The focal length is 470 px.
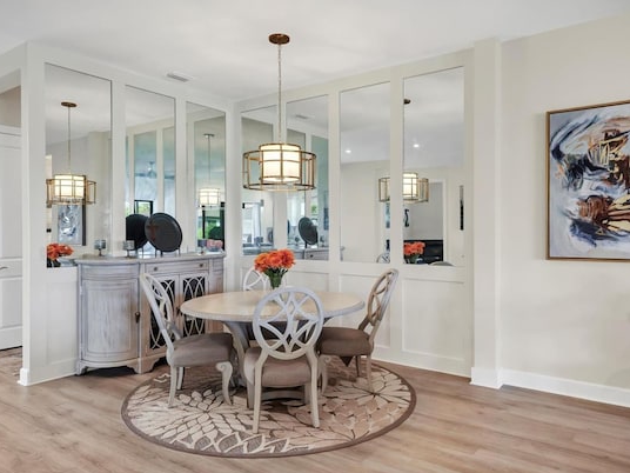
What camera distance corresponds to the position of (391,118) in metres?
4.39

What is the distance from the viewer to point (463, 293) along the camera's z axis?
3.98 meters

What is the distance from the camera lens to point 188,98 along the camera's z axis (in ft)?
16.6

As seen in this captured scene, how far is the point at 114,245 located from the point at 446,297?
305 centimetres

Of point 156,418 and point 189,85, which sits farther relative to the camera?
point 189,85

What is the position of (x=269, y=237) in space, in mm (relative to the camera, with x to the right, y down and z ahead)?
(-511, 7, 5367)

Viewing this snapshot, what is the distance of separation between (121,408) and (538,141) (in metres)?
3.65

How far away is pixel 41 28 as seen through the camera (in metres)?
3.60

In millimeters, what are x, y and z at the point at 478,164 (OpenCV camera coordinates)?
(1331, -586, 3812)

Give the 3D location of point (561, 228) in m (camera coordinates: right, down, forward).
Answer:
(1.85, -0.06, 3.52)

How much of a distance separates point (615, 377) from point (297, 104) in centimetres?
377

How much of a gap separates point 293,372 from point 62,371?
2324mm

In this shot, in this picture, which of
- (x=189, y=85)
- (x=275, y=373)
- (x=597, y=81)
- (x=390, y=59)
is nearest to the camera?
(x=275, y=373)

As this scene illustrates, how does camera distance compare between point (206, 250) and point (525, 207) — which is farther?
point (206, 250)

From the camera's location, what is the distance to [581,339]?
11.3ft

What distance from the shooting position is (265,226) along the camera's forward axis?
17.7ft

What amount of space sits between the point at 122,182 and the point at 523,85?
3593mm

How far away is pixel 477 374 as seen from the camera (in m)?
3.77

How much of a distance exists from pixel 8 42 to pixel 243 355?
315 centimetres

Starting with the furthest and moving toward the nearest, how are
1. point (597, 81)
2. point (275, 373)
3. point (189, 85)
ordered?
point (189, 85), point (597, 81), point (275, 373)

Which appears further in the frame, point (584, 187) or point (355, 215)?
point (355, 215)

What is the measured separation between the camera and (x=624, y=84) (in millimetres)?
3296

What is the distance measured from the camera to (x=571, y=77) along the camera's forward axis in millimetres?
3496
